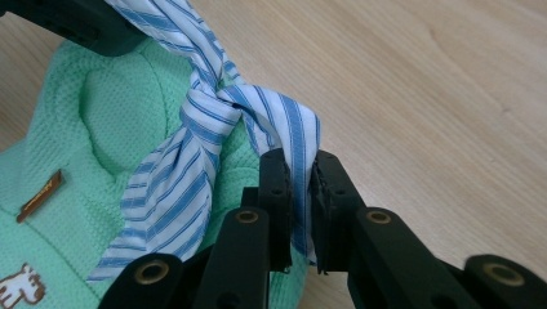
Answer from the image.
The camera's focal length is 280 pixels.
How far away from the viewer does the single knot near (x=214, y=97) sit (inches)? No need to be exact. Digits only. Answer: 3
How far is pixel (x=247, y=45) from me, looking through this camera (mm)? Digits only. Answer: 163
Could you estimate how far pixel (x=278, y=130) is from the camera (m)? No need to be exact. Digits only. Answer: 0.08
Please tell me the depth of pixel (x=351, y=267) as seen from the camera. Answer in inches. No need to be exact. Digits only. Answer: 3
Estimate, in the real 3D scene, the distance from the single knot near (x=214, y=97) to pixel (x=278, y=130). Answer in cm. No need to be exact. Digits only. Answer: 2
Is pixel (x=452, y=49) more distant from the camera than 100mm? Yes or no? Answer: yes
